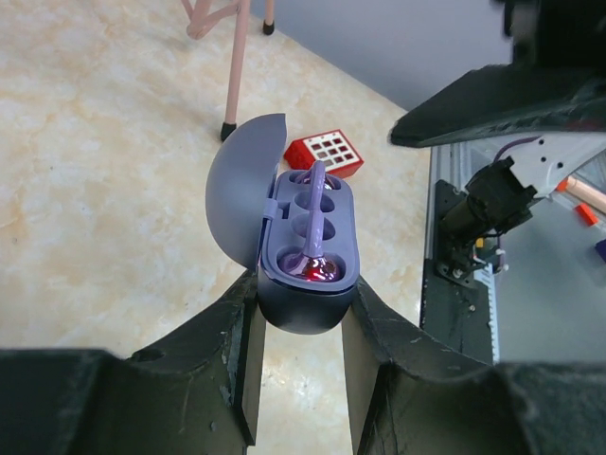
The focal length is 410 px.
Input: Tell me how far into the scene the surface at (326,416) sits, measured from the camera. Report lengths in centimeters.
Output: 40.9 cm
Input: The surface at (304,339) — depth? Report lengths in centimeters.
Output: 44.1 cm
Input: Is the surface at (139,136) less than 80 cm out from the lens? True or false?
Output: True
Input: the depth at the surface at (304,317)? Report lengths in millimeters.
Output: 108 mm
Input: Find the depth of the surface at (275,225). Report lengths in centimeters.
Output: 11.4 cm
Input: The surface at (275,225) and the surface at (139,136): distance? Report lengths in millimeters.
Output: 422 mm
